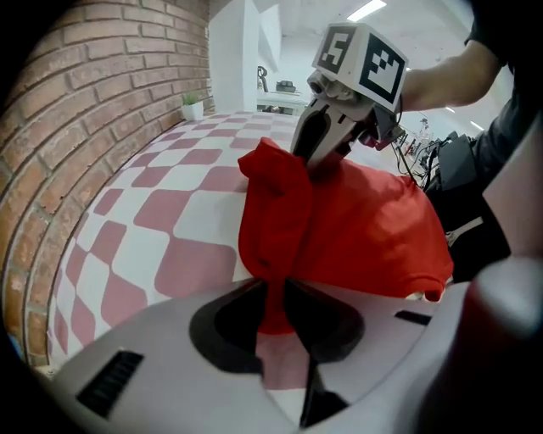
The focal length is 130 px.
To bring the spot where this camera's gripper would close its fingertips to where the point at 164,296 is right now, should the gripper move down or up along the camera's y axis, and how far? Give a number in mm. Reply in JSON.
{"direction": "down", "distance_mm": 25}

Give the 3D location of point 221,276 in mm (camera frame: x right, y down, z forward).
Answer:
(-48, 58, 112)

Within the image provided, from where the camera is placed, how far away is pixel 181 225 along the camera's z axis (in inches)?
5.50

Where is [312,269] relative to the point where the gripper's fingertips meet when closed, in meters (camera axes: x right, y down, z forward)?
(0.032, -0.002, 0.008)

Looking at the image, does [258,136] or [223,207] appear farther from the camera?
[258,136]

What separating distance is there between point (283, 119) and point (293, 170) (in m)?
0.456

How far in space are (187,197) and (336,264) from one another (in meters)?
0.208

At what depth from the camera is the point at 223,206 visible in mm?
161

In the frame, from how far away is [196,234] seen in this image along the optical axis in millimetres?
135

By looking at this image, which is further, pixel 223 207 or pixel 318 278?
pixel 223 207

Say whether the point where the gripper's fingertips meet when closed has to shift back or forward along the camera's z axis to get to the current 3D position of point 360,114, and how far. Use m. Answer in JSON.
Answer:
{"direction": "back", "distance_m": 0.023}

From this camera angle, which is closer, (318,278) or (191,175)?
(318,278)

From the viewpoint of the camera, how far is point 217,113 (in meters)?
0.466

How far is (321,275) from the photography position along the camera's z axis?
4.53 inches

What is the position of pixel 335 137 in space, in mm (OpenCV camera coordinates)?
(65, -81, 113)

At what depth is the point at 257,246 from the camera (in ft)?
0.405

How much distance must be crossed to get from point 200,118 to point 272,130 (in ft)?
1.097

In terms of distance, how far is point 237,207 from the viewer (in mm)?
163

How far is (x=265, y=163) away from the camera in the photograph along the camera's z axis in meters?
0.138

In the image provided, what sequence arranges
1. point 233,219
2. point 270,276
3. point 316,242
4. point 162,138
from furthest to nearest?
point 162,138 → point 233,219 → point 316,242 → point 270,276

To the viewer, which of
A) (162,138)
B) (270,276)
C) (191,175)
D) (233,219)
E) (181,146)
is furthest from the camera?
(162,138)

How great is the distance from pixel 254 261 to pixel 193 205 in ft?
0.372

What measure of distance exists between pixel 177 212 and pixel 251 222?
0.105 metres

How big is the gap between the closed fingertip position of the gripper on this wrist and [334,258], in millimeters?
58

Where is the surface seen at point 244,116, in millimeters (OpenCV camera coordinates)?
(-108, -393, 427)

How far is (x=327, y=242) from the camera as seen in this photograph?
0.423ft

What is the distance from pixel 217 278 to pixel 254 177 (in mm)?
119
